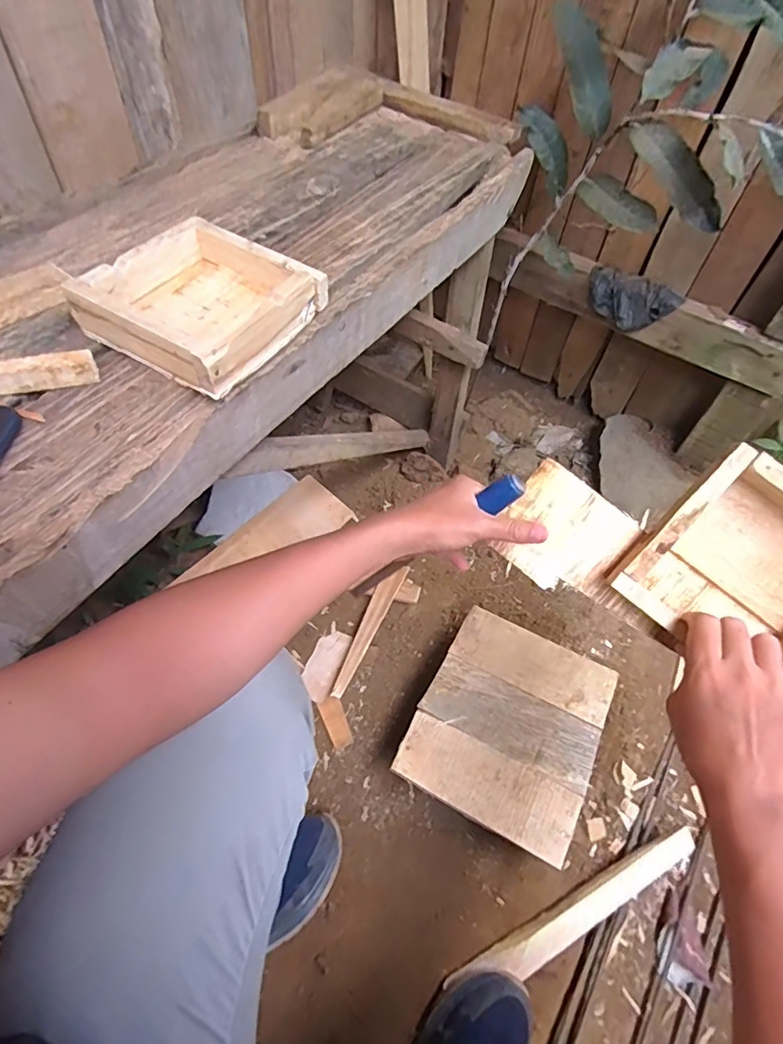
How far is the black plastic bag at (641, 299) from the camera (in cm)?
103.0
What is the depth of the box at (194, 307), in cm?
45.4
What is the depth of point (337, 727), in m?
0.842
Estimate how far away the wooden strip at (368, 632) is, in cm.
94.3
